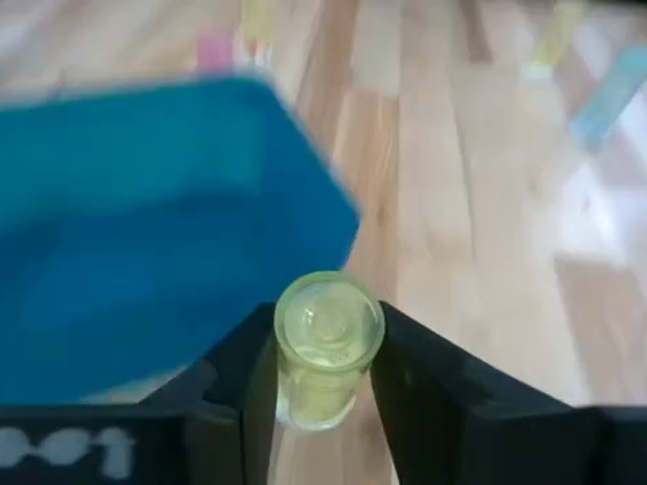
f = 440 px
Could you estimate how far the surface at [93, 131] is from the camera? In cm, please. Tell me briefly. The camera is 20.4 cm from the surface at [93, 131].
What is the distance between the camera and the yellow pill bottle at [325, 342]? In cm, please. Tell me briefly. Around 8.8 cm.
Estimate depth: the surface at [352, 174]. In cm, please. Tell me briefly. The depth is 28.1 cm.
